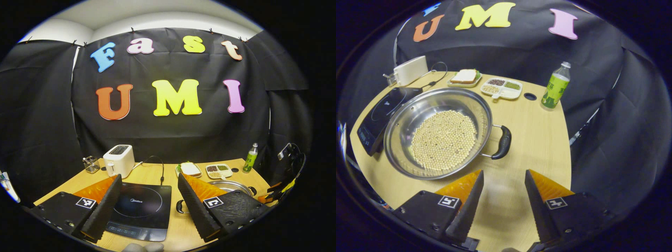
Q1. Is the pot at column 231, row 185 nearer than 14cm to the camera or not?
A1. No

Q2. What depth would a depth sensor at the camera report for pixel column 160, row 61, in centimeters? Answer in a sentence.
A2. It's roughly 72.1cm from the lens.

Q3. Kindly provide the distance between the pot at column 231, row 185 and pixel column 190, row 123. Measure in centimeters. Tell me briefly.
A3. Best guess: 52.0cm.

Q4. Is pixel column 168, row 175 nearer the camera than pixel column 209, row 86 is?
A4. Yes

